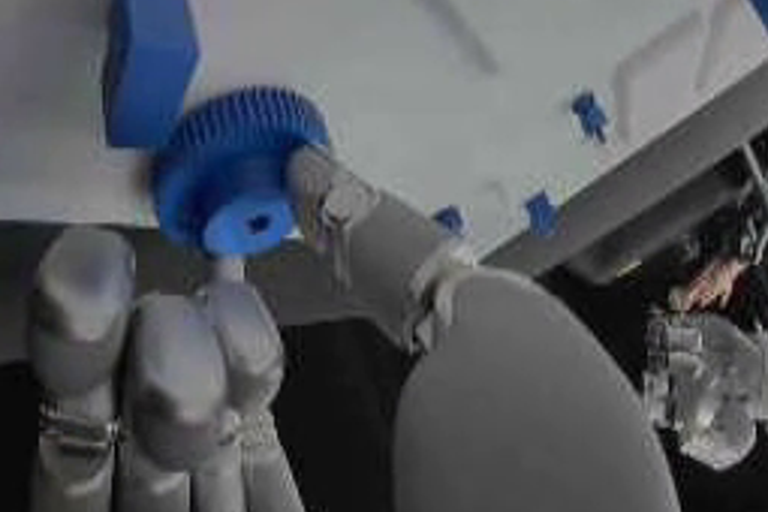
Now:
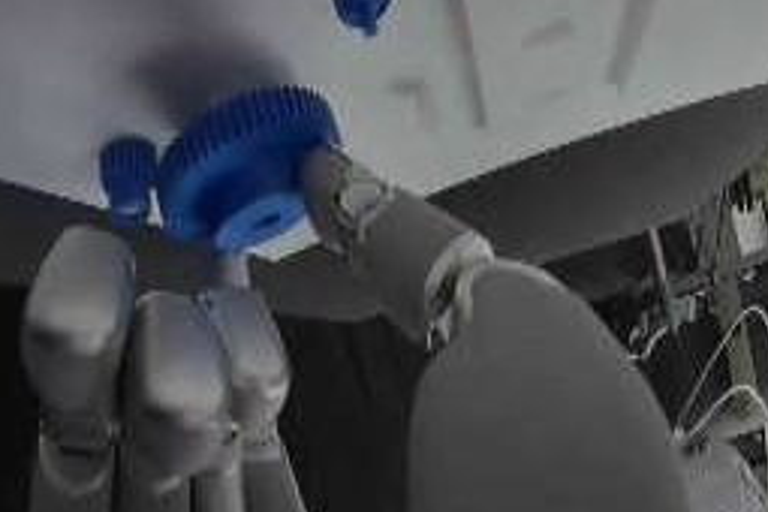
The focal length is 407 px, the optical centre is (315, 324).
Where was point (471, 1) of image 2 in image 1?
[630, 101]
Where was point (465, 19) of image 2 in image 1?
[625, 106]
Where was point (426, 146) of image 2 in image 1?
[590, 162]
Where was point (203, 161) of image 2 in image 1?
moved
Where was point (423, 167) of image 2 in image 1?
[585, 173]
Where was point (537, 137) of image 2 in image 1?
[653, 134]
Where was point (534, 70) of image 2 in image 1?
[654, 111]
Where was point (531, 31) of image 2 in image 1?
[655, 98]
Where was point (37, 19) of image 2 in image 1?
[444, 155]
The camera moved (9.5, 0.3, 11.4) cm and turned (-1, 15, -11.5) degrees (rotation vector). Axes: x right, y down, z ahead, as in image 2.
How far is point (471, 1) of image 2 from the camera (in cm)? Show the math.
In image 1: (630, 101)
Lens distortion: too large to triangulate
Depth ≈ 9.6 cm
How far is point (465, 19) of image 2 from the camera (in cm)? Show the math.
In image 1: (625, 106)
Lens distortion: too large to triangulate
Depth ≈ 10.5 cm
